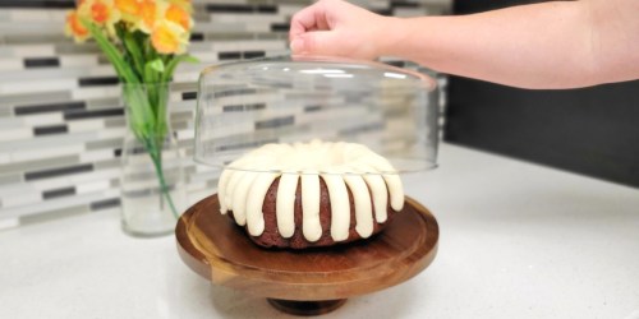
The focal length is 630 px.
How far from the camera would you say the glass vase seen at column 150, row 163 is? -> About 87.6 cm.
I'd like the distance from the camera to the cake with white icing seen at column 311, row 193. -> The cake with white icing seen at column 311, row 193 sits about 65.2 cm away.
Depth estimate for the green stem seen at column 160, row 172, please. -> Depth: 87.1 cm.
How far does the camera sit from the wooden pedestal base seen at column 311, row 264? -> About 63.8 cm from the camera.
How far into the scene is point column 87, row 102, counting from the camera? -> Maybe 90.4 cm.
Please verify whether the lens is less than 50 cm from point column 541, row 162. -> No
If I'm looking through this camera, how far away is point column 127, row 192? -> Approximately 87.8 cm.
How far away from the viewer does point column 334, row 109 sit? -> Somewhere near 91.3 cm.
